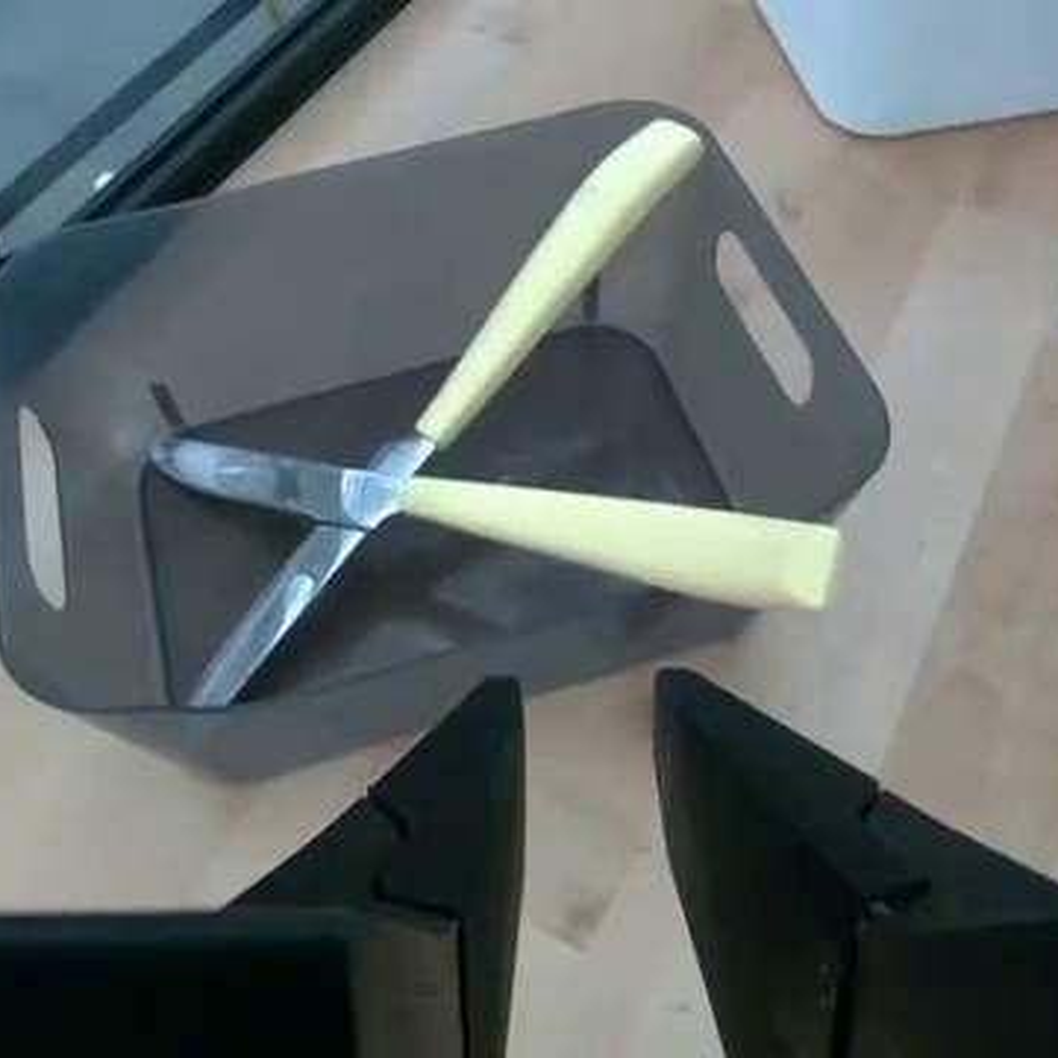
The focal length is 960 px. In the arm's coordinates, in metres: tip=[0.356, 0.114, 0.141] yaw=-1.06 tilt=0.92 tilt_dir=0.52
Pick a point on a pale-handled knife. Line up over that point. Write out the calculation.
Pale-handled knife: at (742, 559)
Spot straight below the gripper: (541, 940)
Offset right in the image ~ 0.041 m
Offset up in the image ~ 0.061 m
Image right, in the arm's axes = (cos(yaw), sin(yaw)) = (cos(-1.06), sin(-1.06)) = (0.489, -0.872)
Image up, in the arm's axes = (-sin(yaw), cos(yaw)) = (0.872, 0.489)
Move = offset right * image right + offset up * image up = 0.041 * (0.489, -0.872) + 0.061 * (0.872, 0.489) = (0.073, -0.006) m
Goal = tip + move = (0.356, 0.114) + (0.073, -0.006) = (0.429, 0.108) m
Length of the move = sqrt(0.073**2 + (-0.006)**2) = 0.073 m
Lined up already (within 0.02 m)? 0.073 >= 0.02, so no
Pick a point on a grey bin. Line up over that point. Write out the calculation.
Grey bin: at (254, 318)
Spot straight below the gripper: (541, 940)
Offset right in the image ~ -0.084 m
Offset up in the image ~ 0.171 m
Image right, in the arm's axes = (cos(yaw), sin(yaw)) = (cos(-1.06), sin(-1.06)) = (0.489, -0.872)
Image up, in the arm's axes = (-sin(yaw), cos(yaw)) = (0.872, 0.489)
Move = offset right * image right + offset up * image up = -0.084 * (0.489, -0.872) + 0.171 * (0.872, 0.489) = (0.108, 0.157) m
Goal = tip + move = (0.356, 0.114) + (0.108, 0.157) = (0.464, 0.271) m
Length of the move = sqrt(0.108**2 + 0.157**2) = 0.191 m
Lined up already (within 0.02 m)? 0.191 >= 0.02, so no
